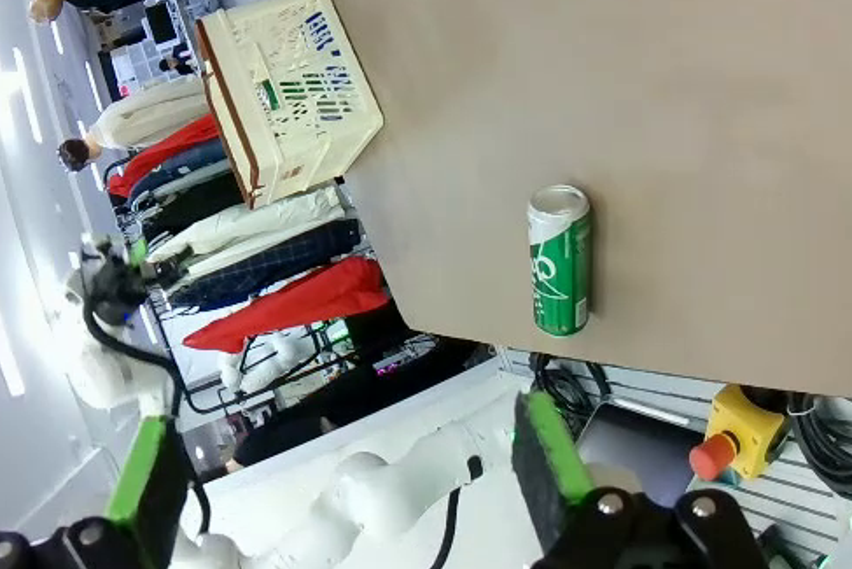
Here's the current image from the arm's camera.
Query: How wide does the can measure?
Result: Best guess: 0.05 m.
Query: For this photo, is the can or the basket closer to the camera?
Result: That would be the can.
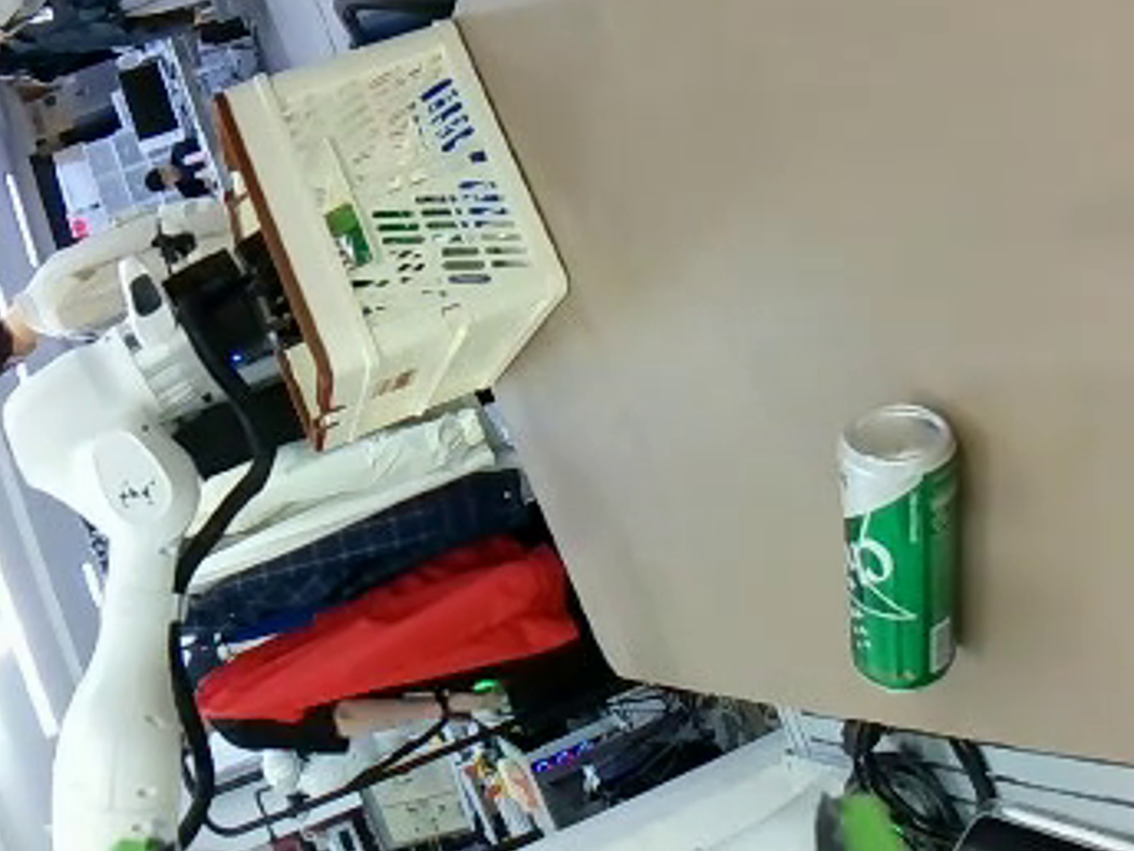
Query: For this photo, is the can or the basket closer to the camera?
Result: That would be the can.
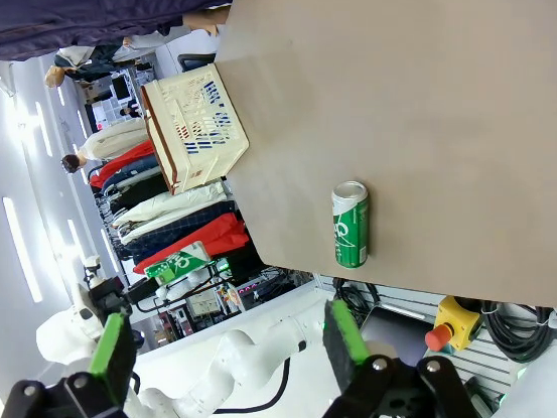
Query: For this photo, is the basket or the can at (x=350, y=195) closer to the camera?
Result: That would be the can.
